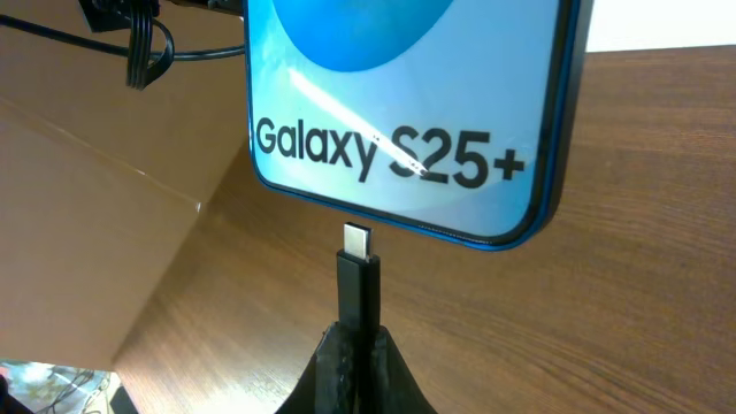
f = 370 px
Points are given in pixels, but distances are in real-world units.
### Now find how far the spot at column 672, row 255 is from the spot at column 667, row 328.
0.071 meters

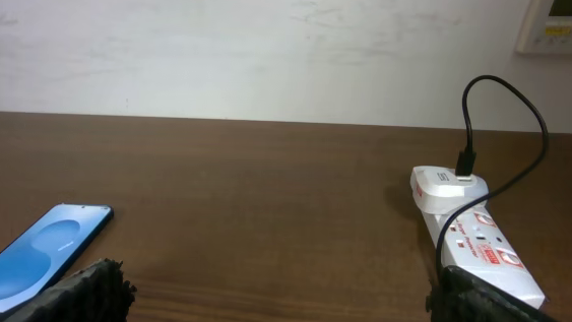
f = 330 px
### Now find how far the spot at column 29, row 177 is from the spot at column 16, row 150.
0.109 meters

